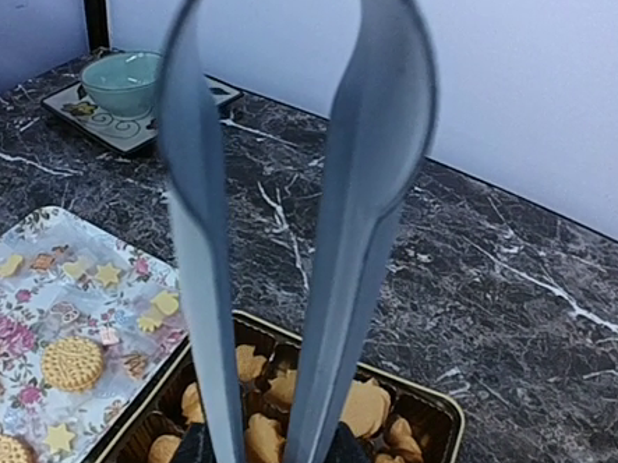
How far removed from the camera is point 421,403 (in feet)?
0.956

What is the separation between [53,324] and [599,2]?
611 millimetres

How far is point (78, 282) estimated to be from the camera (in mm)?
377

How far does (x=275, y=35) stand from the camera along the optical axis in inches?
24.74

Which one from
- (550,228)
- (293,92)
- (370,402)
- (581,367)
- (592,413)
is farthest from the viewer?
(293,92)

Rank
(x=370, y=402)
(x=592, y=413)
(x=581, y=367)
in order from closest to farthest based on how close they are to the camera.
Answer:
1. (x=370, y=402)
2. (x=592, y=413)
3. (x=581, y=367)

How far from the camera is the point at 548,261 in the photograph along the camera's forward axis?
474mm

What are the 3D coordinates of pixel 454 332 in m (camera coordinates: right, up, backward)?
(0.126, -0.088, -0.396)

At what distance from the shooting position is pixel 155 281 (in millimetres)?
395

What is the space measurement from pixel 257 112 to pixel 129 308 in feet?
1.155

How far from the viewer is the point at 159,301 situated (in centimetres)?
37.1

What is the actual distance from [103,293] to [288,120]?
34.7 centimetres

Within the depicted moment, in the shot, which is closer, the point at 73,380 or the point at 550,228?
the point at 73,380

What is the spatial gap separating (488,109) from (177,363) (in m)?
0.460

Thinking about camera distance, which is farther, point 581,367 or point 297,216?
point 297,216

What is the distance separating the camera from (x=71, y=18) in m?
0.726

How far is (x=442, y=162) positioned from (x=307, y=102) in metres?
0.209

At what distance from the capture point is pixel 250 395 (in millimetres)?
296

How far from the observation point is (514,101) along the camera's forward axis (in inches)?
20.55

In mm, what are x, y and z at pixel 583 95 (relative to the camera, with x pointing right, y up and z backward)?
(319, 149, -473)

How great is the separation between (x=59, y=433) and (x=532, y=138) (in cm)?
57.1

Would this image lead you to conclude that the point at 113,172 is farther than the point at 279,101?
No

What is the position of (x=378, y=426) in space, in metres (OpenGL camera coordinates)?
(0.043, -0.117, -0.270)
